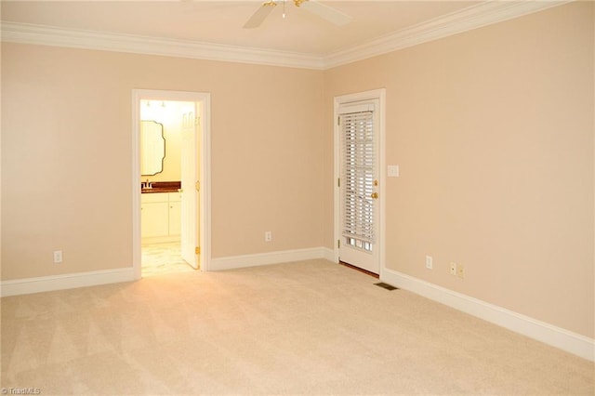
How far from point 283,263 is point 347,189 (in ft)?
4.07

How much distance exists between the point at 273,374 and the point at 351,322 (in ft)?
3.72

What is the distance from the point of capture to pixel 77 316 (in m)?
4.15

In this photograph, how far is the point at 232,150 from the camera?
19.1ft

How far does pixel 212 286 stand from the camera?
5094 mm

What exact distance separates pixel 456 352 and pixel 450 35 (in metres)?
2.74

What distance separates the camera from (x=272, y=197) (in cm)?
610

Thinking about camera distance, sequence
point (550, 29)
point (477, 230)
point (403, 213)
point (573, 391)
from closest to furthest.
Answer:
point (573, 391) → point (550, 29) → point (477, 230) → point (403, 213)

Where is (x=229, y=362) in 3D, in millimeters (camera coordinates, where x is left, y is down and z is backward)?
(462, 1110, -3277)

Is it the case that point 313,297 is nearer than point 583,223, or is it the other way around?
point 583,223

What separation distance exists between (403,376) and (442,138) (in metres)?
2.33

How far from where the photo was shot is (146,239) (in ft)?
24.2

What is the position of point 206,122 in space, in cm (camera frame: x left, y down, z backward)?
(105, -88, -563)

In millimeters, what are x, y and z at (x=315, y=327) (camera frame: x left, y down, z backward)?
(-147, 1053, -3932)

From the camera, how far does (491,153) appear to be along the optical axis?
4016mm

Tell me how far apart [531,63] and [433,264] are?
2.00 m

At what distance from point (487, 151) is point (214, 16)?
2653mm

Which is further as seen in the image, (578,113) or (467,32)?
(467,32)

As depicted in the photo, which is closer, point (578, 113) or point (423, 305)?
point (578, 113)

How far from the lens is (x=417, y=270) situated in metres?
4.88

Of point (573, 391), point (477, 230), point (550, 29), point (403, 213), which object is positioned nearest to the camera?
point (573, 391)

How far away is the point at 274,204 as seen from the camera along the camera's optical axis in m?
6.12

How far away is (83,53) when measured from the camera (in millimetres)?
4938
